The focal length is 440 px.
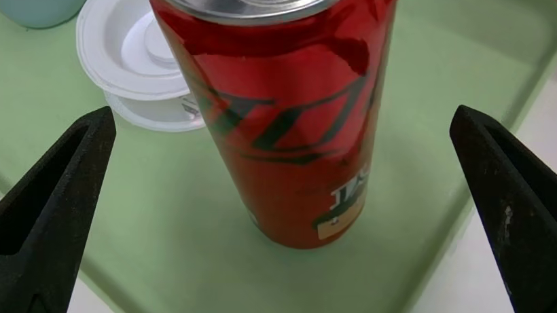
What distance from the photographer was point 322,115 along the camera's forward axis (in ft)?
0.350

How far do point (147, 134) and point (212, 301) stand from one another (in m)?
0.100

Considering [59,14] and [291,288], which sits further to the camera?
[59,14]

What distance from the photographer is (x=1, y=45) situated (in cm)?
28.4

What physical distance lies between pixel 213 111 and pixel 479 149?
6.5cm

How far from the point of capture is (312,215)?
6.49 inches

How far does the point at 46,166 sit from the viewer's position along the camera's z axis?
3.49 inches

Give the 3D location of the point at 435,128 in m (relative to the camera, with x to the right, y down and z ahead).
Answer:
(0.080, -0.015, 0.233)

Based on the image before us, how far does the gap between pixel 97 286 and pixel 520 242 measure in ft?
0.604

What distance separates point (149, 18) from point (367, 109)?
186 mm

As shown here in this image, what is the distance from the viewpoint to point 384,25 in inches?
3.91

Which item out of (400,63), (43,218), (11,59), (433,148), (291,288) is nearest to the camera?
(43,218)

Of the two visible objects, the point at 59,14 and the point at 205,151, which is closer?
the point at 205,151

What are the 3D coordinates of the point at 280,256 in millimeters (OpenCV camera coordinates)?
(0, 47, 208)

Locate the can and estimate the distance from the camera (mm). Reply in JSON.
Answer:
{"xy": [280, 62], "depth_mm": 87}

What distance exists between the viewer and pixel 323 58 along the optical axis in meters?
0.089

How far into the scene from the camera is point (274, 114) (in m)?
0.103

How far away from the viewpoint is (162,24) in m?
0.093
